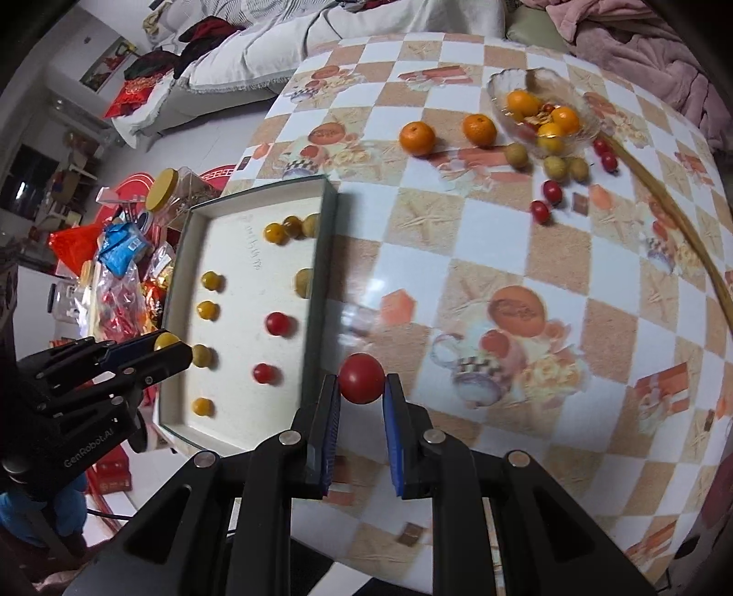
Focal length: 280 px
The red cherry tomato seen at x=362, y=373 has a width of 19 mm.
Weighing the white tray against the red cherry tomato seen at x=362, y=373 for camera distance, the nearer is the red cherry tomato.
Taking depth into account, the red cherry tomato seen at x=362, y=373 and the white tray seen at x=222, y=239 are 300 mm apart.
